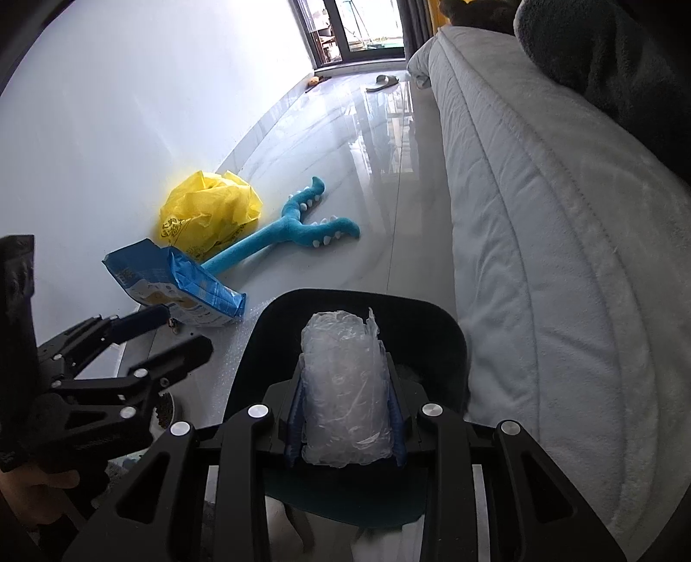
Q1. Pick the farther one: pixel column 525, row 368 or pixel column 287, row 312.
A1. Pixel column 287, row 312.

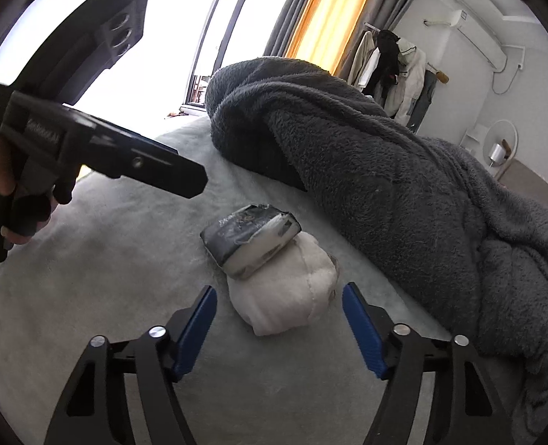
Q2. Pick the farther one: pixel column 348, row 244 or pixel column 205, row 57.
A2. Pixel column 205, row 57.

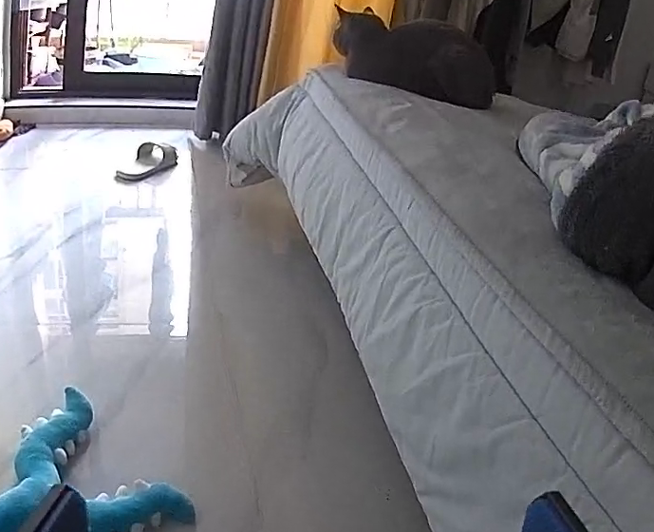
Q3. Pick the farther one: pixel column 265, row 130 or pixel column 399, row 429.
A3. Pixel column 265, row 130.

